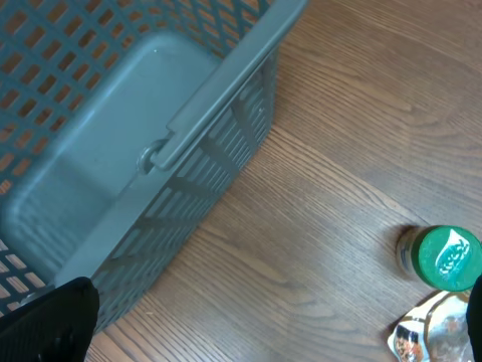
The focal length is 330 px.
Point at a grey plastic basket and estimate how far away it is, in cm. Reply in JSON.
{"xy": [111, 99], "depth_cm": 44.3}
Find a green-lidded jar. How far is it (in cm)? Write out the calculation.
Pixel: (439, 250)
Edges: (441, 225), (441, 289)
Size in pixels = 289 − 225 = 64 px
Real size ≈ 6.2 cm
Depth = focal length × real size ÷ size in pixels = 330 × 6.2 ÷ 64 = 32.0 cm
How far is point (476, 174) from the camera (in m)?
0.417
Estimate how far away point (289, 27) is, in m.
0.218
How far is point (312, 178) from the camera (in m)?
0.436
